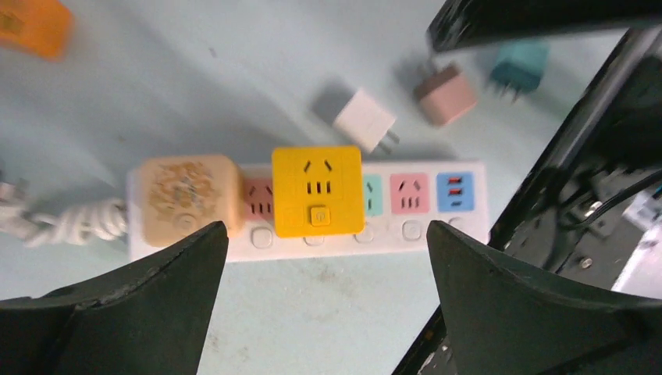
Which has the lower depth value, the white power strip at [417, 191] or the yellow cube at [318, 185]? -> the yellow cube
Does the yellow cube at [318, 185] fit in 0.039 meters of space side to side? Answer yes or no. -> no
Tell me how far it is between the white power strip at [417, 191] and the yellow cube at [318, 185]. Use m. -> 0.108 meters
